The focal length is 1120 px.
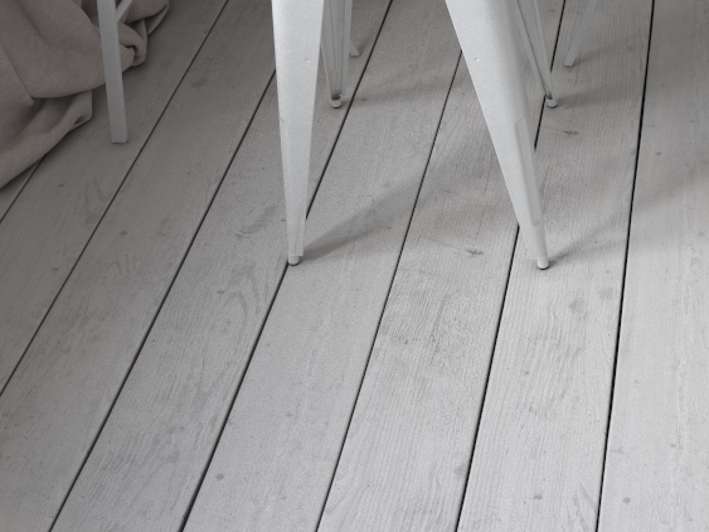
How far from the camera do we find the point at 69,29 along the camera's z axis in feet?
6.46

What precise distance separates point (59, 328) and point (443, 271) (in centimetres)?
59

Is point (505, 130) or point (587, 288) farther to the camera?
point (587, 288)

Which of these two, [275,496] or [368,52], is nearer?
[275,496]

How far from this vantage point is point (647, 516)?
1.37m

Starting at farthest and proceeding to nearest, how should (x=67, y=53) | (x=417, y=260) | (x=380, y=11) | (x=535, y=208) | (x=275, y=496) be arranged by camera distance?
(x=380, y=11) → (x=67, y=53) → (x=417, y=260) → (x=535, y=208) → (x=275, y=496)

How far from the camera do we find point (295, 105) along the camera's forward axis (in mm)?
1561

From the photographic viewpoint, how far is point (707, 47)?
2002 millimetres

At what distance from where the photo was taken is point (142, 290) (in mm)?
1773

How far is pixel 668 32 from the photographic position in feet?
6.72

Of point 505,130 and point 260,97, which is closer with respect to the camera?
point 505,130

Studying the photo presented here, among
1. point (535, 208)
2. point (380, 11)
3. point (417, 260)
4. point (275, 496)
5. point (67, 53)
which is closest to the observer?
point (275, 496)

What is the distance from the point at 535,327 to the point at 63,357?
696 millimetres

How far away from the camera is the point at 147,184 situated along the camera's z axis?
195cm

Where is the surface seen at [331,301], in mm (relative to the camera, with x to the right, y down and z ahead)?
(-33, 54, 1698)

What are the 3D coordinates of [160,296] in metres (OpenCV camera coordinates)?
(-0.30, 0.05, 1.76)

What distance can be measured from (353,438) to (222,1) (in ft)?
3.76

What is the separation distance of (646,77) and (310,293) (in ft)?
2.53

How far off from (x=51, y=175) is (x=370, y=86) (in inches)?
23.0

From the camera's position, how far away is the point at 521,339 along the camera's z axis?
1592mm

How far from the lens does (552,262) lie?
169cm

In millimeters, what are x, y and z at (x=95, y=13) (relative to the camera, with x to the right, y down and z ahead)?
(-486, -477, 2149)

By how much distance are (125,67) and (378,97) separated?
479 mm
